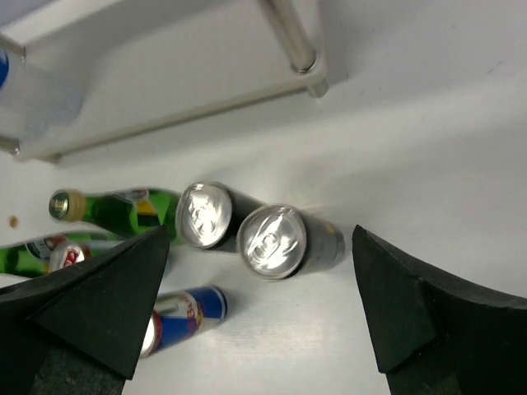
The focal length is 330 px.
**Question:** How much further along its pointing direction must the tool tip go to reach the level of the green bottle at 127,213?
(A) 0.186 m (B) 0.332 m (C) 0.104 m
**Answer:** (C) 0.104 m

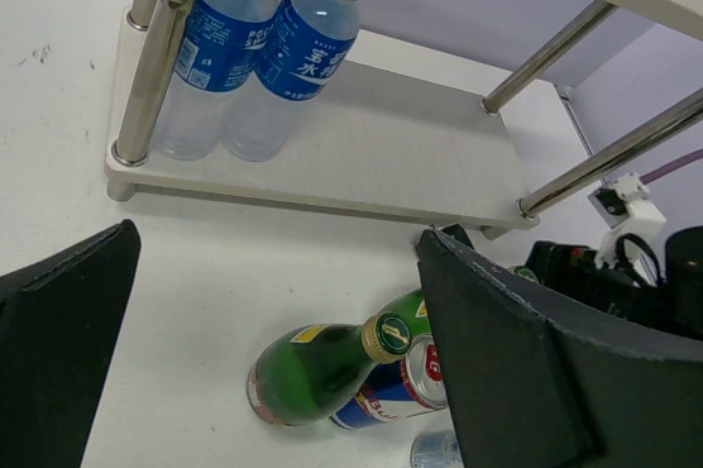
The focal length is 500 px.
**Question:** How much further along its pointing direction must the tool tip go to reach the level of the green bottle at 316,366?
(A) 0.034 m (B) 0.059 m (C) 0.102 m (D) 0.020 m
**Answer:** (A) 0.034 m

